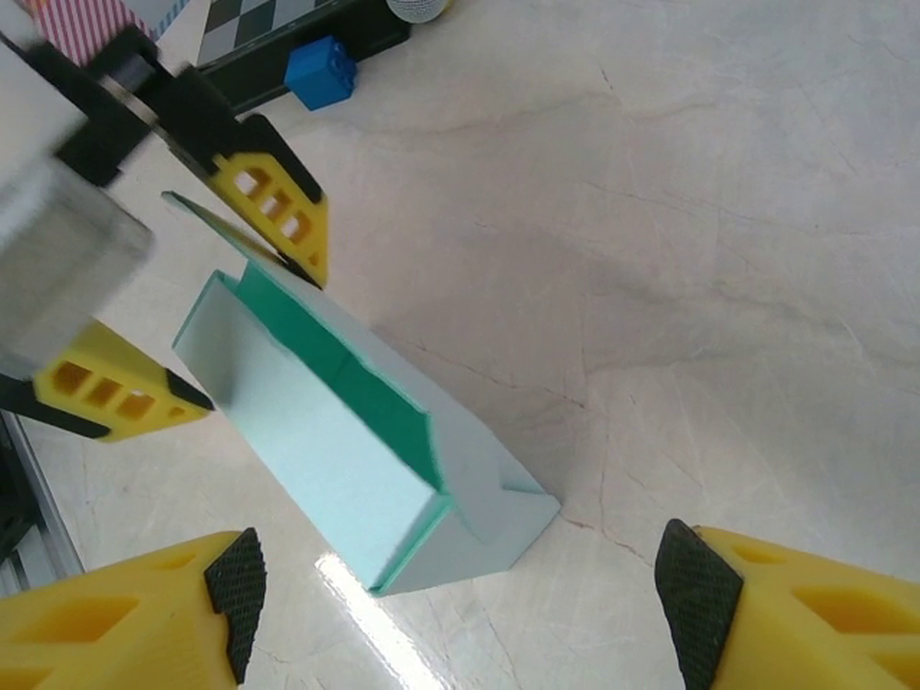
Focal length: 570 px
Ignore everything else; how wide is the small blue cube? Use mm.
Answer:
54 mm.
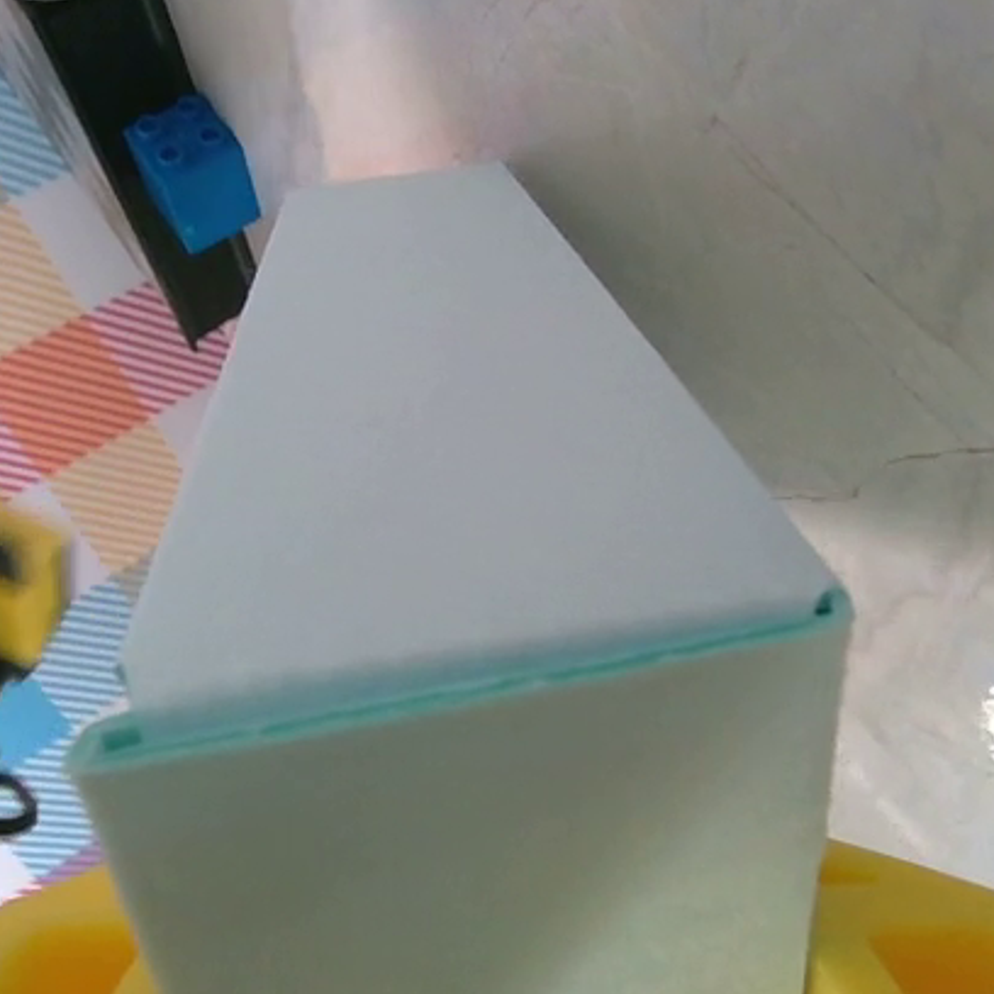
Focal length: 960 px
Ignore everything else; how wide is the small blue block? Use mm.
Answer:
38 mm.
